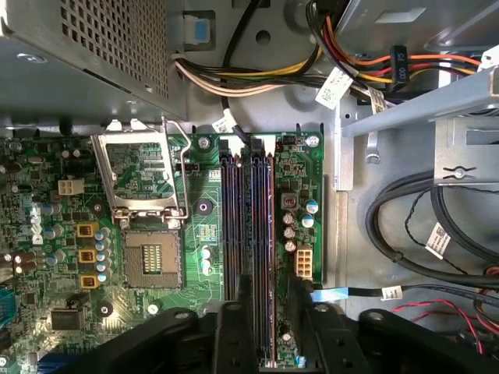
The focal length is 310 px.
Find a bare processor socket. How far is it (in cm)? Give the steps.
Position in the image: (149, 258)
Edges: (152, 232), (153, 288)
Apparent span = sqrt((153 - 152)**2 + (288 - 232)**2) = 56 px
True span ~ 4.0 cm
Distance = focal length * true span / apparent span = 310 * 4.0 / 56 = 22.1 cm
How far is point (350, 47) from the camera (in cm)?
17.6
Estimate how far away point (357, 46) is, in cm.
17.4
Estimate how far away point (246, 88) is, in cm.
20.3
